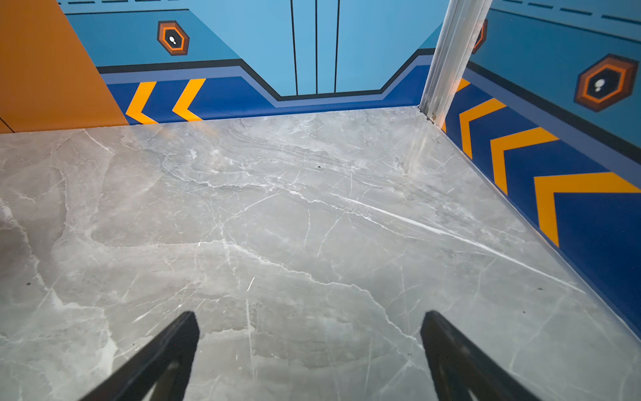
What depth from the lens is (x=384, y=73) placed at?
0.417 metres

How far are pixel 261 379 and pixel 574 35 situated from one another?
0.415 meters

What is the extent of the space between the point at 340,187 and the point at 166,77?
35.1 centimetres

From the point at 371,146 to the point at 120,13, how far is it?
15.99 inches

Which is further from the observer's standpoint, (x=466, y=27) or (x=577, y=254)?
(x=466, y=27)

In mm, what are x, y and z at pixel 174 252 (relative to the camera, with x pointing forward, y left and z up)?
(217, 135, -52)

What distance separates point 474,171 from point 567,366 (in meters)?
0.199

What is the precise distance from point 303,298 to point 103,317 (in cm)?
15.9

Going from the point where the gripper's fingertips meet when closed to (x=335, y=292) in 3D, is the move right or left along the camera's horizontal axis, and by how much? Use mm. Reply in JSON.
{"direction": "right", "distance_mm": 19}

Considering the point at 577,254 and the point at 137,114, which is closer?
the point at 577,254

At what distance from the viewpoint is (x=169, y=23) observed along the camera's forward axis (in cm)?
33.7

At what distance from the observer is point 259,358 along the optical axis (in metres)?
0.159

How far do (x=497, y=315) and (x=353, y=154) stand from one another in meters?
0.221

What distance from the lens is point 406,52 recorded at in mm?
397

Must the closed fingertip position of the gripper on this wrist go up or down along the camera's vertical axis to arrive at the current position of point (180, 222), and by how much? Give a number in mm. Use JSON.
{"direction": "up", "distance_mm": 23}

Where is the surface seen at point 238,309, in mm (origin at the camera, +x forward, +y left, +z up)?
(181, 61, -86)

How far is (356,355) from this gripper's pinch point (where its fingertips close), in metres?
0.091

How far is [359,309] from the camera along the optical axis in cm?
18.0

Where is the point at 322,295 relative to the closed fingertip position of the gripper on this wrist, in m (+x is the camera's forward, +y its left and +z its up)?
(0.094, -0.008, -0.029)

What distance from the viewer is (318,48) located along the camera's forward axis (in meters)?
0.379

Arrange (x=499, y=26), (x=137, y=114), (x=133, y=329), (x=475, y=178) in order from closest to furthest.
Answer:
1. (x=133, y=329)
2. (x=475, y=178)
3. (x=499, y=26)
4. (x=137, y=114)

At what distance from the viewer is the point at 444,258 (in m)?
0.209

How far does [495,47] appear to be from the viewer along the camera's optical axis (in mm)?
320

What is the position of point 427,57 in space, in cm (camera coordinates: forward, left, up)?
(40.7, -20.5, 23.2)

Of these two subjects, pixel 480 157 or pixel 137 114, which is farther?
pixel 137 114

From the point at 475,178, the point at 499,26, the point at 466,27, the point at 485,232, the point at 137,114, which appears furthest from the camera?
the point at 137,114

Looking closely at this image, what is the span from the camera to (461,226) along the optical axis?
233mm
